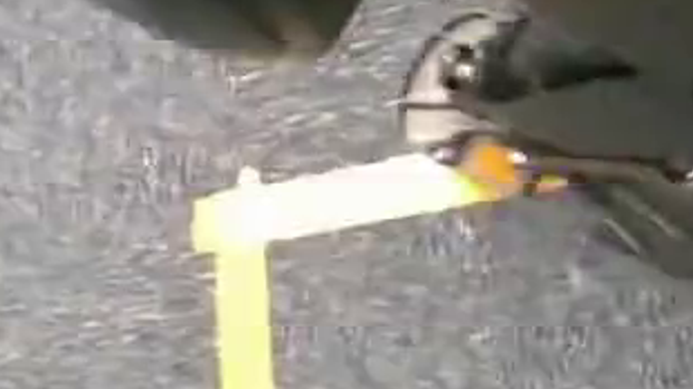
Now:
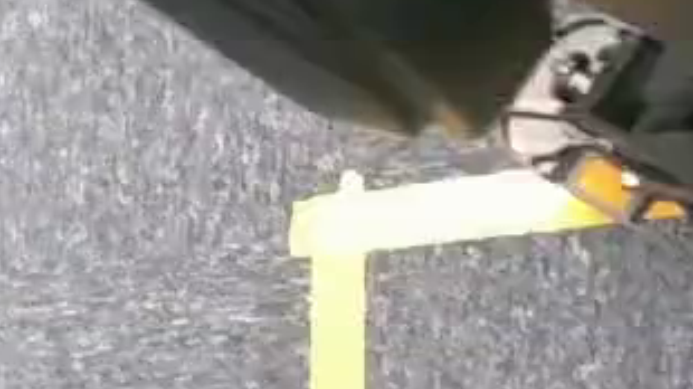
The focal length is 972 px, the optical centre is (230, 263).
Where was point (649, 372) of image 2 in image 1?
[533, 336]
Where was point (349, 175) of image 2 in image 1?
[247, 171]
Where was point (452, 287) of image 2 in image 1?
[347, 270]
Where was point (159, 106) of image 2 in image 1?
[59, 115]
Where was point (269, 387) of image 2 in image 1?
[180, 381]
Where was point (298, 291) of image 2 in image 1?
[204, 286]
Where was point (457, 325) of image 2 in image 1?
[354, 306]
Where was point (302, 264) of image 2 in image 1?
[207, 259]
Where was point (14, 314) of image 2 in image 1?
out of view
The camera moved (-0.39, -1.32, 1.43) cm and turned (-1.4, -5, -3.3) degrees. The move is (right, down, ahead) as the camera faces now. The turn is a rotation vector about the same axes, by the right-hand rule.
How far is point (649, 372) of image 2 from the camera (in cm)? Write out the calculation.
Same point in image 1: (533, 336)
Lens distortion: small
With the camera's turn undone = (533, 336) rotated by (1.4, 5, 3.3) degrees = (624, 334)
Disparity in y = 334 - 372 = -38 px
Pixels from centre = 334 - 263 = 71 px
Depth = (focal length * move down - pixels from centre * move ahead) / disparity = (972 * (-1.32) - 71 * 1.43) / (-38) = (-1283.04 - 101.53) / (-38) = -1384.57 / (-38) = 36.4 cm
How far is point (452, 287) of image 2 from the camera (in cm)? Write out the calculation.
Same point in image 1: (347, 270)
Lens distortion: small
With the camera's turn undone = (347, 270) rotated by (1.4, 5, 3.3) degrees = (434, 255)
Disparity in y = 255 - 287 = -32 px
Pixels from centre = 255 - 263 = -8 px
Depth = (focal length * move down - pixels from centre * move ahead) / disparity = (972 * (-1.32) - (-8) * 1.43) / (-32) = (-1283.04 - (-11.44)) / (-32) = -1271.6 / (-32) = 39.7 cm
